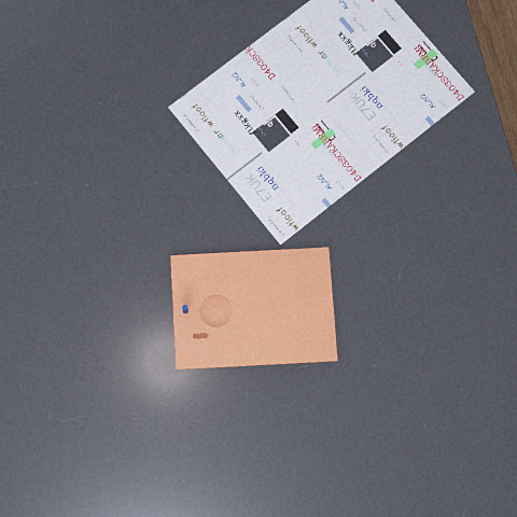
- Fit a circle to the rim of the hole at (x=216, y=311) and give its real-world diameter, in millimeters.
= 36
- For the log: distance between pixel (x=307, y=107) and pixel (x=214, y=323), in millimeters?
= 278
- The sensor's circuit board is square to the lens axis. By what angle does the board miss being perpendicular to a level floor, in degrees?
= 80
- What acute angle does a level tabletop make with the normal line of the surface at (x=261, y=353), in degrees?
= 90
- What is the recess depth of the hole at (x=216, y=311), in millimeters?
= 6
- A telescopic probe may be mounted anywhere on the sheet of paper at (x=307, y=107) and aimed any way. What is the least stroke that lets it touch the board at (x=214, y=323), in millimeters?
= 7
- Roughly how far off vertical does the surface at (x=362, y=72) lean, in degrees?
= 90
